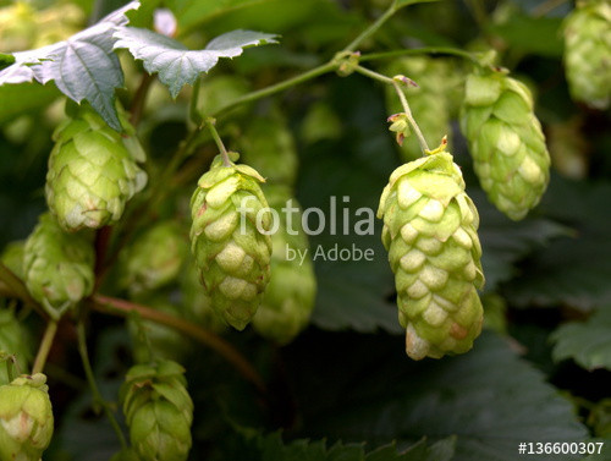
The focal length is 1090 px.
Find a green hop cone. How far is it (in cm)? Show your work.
Location: (434, 256)
Opposite edges: (422, 158), (444, 354)
Apparent size = sqrt((444 - 422)^2 + (354 - 158)^2) = 197 px
Actual size: about 3.9 cm
Distance from the camera = focal length * actual size / apparent size = 1090 * 3.9 / 197 = 21.6 cm
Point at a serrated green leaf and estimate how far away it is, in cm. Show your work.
Location: (181, 56)
Opposite edges: (115, 48), (275, 42)
Apparent size = sqrt((275 - 115)^2 + (48 - 42)^2) = 160 px
Actual size: about 3.5 cm
Distance from the camera = focal length * actual size / apparent size = 1090 * 3.5 / 160 = 23.8 cm
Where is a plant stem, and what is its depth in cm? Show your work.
Location: (183, 328)
Opposite edges: (95, 294), (264, 384)
Apparent size = sqrt((264 - 95)^2 + (384 - 294)^2) = 191 px
Actual size: about 4.9 cm
Distance from the camera = focal length * actual size / apparent size = 1090 * 4.9 / 191 = 28.0 cm
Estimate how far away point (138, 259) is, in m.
0.301
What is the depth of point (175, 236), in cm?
30.4
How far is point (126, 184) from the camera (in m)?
0.241
